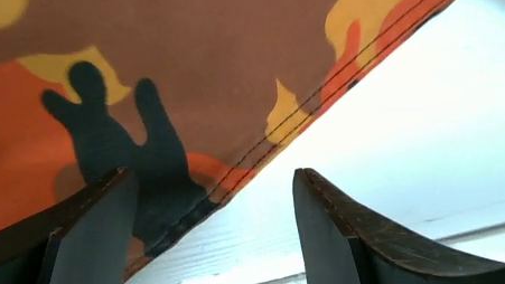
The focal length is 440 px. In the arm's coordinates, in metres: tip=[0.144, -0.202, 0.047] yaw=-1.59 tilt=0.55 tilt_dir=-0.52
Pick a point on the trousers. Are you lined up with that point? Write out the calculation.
Trousers: at (148, 0)
Where the gripper would land: (190, 134)
Gap right in the image ~ -0.013 m
Gap up in the image ~ 0.055 m
Image right, in the arm's axes = (cos(yaw), sin(yaw)) = (cos(-1.59), sin(-1.59)) = (-0.019, -1.000)
Image up, in the arm's axes = (-sin(yaw), cos(yaw)) = (1.000, -0.019)
Move = gap right * image right + gap up * image up = -0.013 * (-0.019, -1.000) + 0.055 * (1.000, -0.019) = (0.055, 0.012) m
Goal = tip + move = (0.144, -0.202) + (0.055, 0.012) = (0.199, -0.190) m
Length of the move = sqrt(0.055**2 + 0.012**2) = 0.056 m
Lined up (within 0.02 m)? 0.056 >= 0.02, so no
